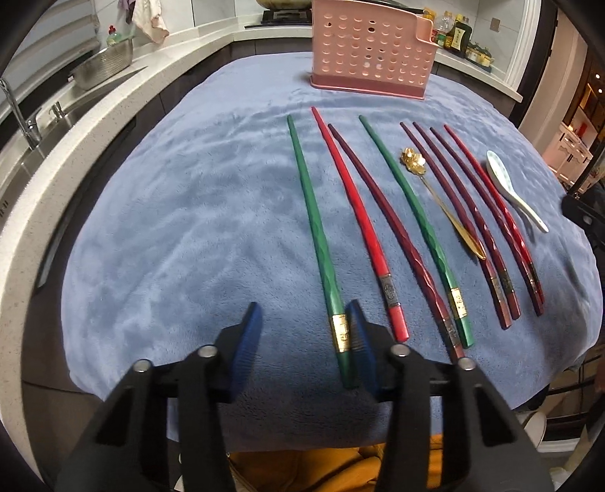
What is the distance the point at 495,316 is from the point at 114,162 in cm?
44.5

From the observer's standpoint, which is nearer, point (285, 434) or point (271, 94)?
point (285, 434)

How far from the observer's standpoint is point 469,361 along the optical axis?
0.063 meters

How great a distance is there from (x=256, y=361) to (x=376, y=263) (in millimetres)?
87

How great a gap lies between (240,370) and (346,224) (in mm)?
110

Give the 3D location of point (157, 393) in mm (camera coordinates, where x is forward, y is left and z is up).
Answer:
(58, 51, -52)

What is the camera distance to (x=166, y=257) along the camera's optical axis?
0.139m

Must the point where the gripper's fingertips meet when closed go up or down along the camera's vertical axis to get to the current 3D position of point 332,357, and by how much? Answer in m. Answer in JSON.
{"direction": "down", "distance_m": 0.023}

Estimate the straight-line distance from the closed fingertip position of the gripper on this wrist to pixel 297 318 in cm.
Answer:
1.1

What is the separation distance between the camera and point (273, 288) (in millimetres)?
129

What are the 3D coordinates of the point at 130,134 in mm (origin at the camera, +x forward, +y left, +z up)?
(255, 265, 171)

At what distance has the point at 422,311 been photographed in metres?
0.122

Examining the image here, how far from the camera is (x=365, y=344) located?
0.084 metres

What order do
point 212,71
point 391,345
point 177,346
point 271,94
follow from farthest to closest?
point 212,71, point 271,94, point 177,346, point 391,345

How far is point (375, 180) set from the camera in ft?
0.568

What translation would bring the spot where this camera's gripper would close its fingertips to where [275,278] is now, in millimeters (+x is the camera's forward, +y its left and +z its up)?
(2, 15, 16)

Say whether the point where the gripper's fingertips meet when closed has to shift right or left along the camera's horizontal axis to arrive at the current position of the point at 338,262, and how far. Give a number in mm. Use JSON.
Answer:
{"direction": "right", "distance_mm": 22}

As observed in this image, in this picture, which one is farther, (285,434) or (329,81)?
(329,81)

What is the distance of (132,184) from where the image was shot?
0.557 ft

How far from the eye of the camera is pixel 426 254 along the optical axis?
0.464 feet

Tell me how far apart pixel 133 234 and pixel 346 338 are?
0.551ft

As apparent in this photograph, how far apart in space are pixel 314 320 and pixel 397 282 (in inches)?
2.18

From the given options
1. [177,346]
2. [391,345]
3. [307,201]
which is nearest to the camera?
[391,345]

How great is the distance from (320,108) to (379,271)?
200 mm

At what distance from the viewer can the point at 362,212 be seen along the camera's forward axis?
0.498ft

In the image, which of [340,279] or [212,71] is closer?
[340,279]

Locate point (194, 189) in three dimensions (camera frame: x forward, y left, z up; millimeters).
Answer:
(164, 84, 44)
